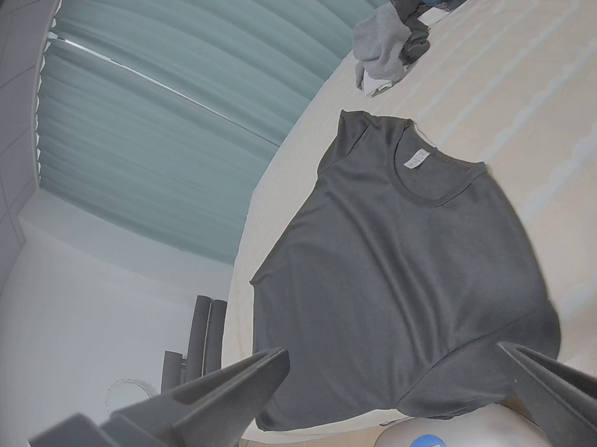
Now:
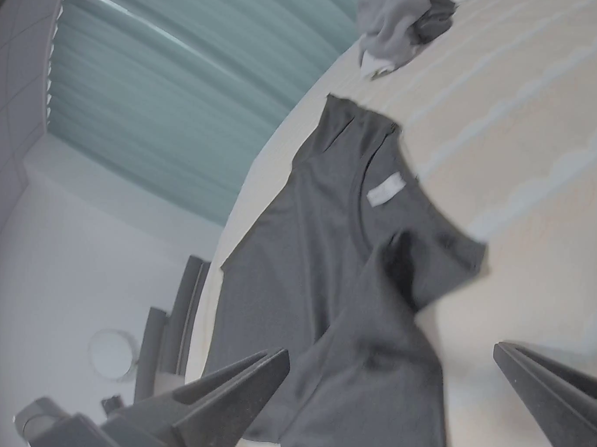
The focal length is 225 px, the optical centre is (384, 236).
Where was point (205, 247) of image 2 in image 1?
[211, 286]
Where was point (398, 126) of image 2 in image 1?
[411, 121]
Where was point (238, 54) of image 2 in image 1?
[227, 93]
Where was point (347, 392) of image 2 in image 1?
[426, 285]
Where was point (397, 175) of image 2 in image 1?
[421, 150]
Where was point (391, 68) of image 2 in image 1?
[390, 84]
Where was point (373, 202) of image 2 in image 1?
[410, 167]
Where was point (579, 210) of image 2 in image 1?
[534, 132]
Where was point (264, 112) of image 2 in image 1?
[257, 148]
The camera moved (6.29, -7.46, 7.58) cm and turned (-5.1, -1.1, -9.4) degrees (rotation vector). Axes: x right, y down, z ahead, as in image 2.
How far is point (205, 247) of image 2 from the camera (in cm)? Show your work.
Same point in image 1: (211, 286)
Lens distortion: too large to triangulate
Depth by eye ≈ 205.8 cm
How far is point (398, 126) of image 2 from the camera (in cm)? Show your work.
Same point in image 1: (411, 121)
Lens distortion: too large to triangulate
Depth by eye ≈ 22.8 cm
